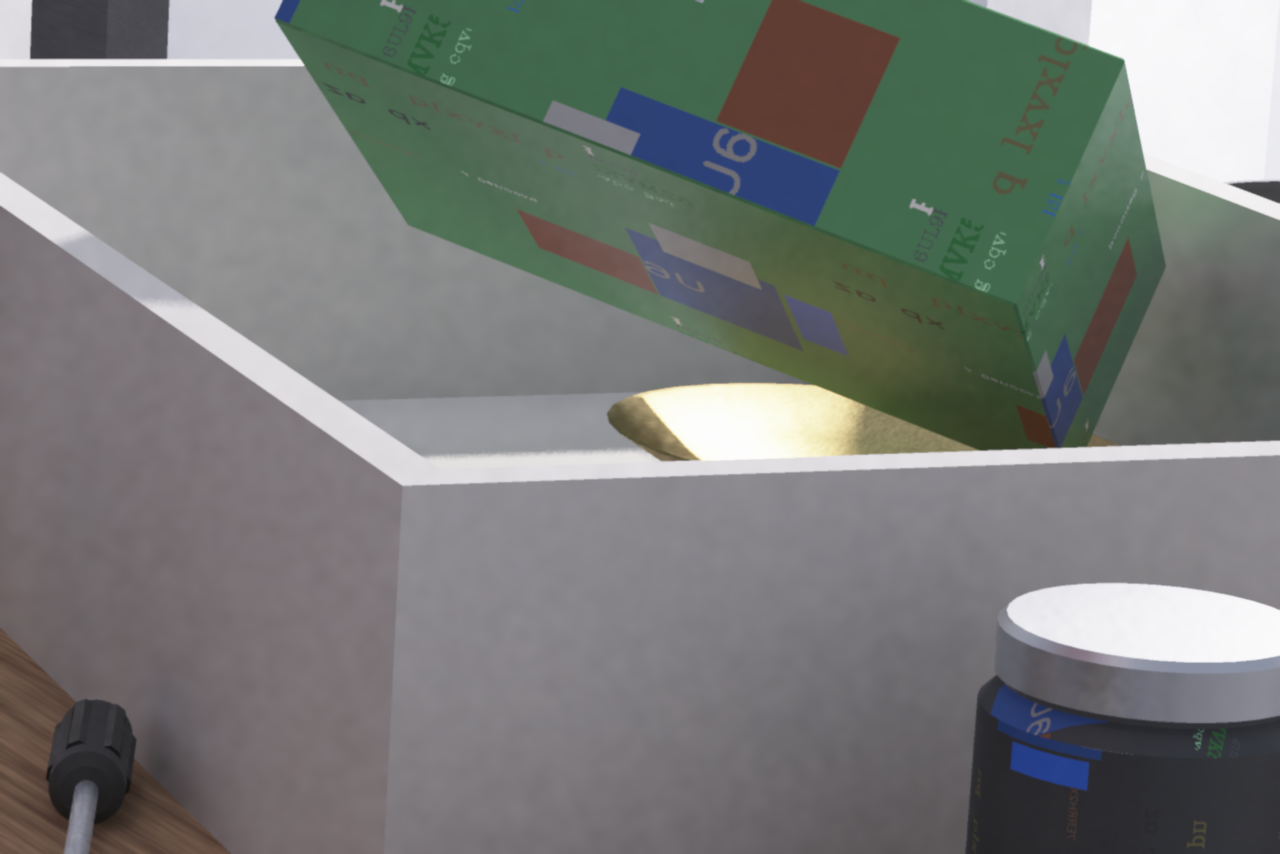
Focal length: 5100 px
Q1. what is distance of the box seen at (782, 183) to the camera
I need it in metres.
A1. 1.43 m

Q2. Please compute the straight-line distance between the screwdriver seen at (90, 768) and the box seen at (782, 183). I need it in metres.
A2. 0.28 m

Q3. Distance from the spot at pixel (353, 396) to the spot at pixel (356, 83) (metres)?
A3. 0.29 m

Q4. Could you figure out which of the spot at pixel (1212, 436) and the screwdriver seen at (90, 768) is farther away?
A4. the spot at pixel (1212, 436)

